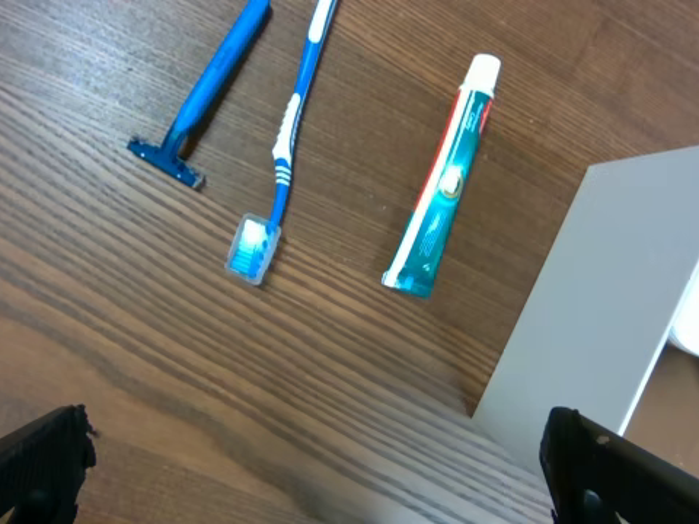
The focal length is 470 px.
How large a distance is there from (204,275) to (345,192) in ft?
0.317

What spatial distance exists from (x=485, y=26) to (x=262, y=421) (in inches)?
10.92

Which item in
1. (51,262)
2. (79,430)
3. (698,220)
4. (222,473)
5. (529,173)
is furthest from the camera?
(529,173)

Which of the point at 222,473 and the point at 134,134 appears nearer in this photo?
the point at 134,134

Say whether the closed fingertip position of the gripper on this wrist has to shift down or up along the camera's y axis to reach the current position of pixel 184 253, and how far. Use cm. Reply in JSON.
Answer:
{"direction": "up", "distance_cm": 3.9}

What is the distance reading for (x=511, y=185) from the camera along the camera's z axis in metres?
0.306

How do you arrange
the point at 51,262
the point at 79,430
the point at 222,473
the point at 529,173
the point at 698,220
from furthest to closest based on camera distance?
the point at 529,173 > the point at 222,473 > the point at 51,262 > the point at 698,220 > the point at 79,430

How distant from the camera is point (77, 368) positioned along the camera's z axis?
0.851ft

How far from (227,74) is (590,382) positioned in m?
0.248

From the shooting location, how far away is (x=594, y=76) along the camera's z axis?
12.32 inches

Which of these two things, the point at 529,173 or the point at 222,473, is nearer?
the point at 222,473

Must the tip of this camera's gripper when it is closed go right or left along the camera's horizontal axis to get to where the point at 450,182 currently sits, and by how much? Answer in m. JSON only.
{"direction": "right", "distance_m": 0.065}

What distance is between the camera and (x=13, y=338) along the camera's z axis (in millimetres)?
251

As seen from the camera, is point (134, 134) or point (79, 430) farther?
point (134, 134)

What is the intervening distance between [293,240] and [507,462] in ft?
0.671

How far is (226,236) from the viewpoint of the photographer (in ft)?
0.890

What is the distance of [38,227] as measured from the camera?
0.820 feet

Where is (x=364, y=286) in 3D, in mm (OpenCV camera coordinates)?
(9, 15, 291)

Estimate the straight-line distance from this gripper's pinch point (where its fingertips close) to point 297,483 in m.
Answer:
0.224

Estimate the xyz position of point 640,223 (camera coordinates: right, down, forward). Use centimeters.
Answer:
(15.1, -2.0, 25.6)

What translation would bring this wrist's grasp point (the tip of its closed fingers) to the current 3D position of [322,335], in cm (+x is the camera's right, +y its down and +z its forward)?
(-1.0, 1.1, 19.3)

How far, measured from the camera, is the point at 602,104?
1.034ft

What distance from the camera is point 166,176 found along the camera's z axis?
0.860 feet

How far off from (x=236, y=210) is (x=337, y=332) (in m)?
0.095

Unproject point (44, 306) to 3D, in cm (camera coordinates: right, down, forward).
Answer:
(-17.2, 2.5, 25.3)

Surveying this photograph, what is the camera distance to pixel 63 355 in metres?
0.257

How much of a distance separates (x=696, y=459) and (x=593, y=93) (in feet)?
0.876
